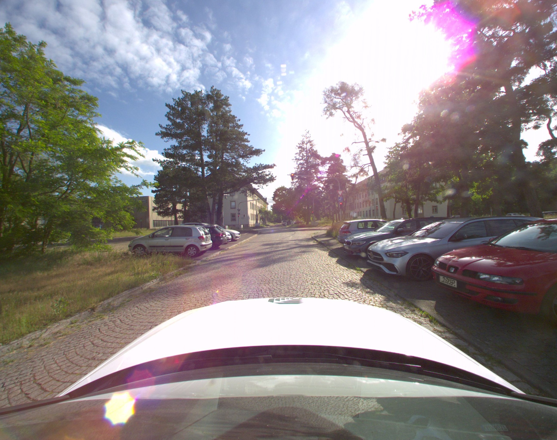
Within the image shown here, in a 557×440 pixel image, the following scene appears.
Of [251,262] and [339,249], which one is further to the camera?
[339,249]

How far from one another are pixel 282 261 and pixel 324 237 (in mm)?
10469

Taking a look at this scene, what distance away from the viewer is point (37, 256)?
794 centimetres

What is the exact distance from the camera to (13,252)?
939 cm

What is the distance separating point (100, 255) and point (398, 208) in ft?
209

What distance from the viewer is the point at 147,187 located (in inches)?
465

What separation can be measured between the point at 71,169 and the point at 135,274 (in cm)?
552

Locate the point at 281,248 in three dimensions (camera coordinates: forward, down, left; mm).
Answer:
(11961, 1669, 57)

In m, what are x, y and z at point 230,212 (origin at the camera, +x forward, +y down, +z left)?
(59.13, -1.75, 14.74)

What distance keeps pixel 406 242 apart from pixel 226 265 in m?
5.86

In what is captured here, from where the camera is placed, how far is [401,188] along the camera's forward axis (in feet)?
109

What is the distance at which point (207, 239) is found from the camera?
10505 millimetres

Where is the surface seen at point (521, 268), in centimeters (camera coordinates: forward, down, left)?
(296, 69, -340)

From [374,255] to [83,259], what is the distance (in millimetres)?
10846

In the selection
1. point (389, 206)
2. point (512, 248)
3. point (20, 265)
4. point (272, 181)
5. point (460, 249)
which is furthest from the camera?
point (389, 206)

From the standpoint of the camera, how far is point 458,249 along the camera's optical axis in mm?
4259

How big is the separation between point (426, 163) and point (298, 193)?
4056 centimetres

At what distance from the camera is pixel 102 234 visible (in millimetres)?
10357

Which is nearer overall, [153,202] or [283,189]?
[153,202]

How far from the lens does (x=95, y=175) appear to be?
29.1 feet

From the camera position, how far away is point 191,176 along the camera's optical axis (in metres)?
29.6

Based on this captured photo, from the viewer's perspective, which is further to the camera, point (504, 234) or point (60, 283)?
point (60, 283)

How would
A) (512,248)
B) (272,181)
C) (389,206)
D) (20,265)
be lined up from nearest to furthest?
(512,248) → (20,265) → (272,181) → (389,206)
